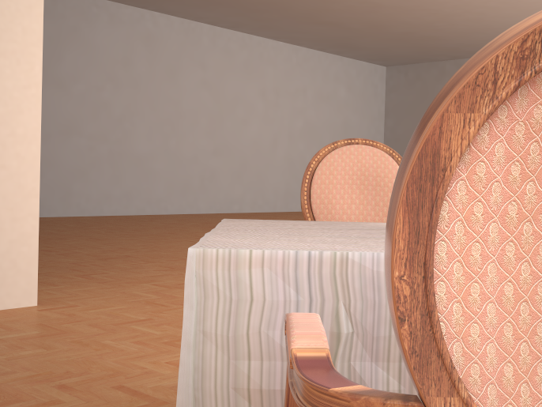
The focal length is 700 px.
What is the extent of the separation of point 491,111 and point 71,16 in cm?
1314

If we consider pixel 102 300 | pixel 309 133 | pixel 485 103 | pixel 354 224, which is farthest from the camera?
pixel 309 133

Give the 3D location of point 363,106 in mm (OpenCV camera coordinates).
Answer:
(2480, -2618, 18718)

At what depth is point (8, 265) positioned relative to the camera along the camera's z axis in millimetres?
4086

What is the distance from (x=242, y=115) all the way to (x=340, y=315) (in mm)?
14757

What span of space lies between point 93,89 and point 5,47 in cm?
926

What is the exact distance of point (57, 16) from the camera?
1246cm

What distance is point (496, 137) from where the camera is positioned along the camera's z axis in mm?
495

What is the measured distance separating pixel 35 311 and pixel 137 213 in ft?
32.4

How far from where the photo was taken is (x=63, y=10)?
12.5 meters

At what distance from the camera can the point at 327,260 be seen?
105cm

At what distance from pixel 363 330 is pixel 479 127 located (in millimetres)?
623

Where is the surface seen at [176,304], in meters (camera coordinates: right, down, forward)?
(-0.57, 0.62, 4.33)

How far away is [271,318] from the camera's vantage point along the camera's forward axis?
3.45 feet

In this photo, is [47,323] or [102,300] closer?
[47,323]

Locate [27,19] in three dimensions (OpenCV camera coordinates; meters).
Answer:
(-1.39, -1.06, 4.09)

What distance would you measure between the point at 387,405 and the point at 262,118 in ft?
51.5

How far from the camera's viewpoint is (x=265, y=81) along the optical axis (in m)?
16.1

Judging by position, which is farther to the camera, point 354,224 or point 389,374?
point 354,224

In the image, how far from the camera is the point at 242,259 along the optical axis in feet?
3.46

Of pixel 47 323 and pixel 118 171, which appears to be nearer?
pixel 47 323

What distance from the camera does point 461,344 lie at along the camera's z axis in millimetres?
525

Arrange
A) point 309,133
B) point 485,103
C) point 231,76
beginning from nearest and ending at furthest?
1. point 485,103
2. point 231,76
3. point 309,133
